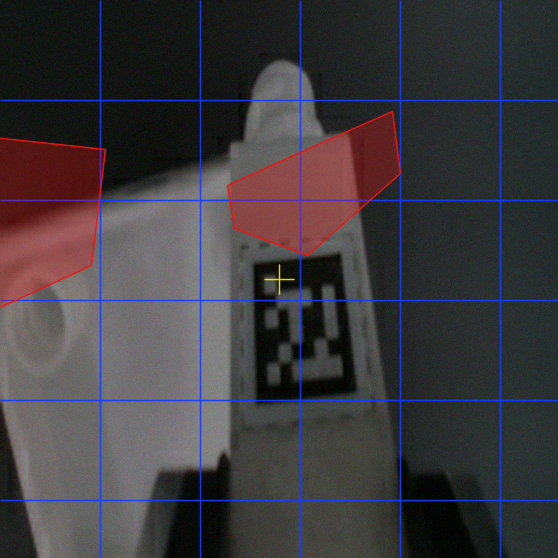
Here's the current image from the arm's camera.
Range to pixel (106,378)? About 240 mm.
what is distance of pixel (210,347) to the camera About 242 mm.
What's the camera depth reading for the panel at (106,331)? About 237 mm.
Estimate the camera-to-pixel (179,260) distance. About 233 mm.
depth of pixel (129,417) About 245 mm.
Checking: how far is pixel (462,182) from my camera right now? About 240 mm.
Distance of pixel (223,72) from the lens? About 223 mm.
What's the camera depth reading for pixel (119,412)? About 244 mm.
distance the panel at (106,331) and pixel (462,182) About 210 mm.
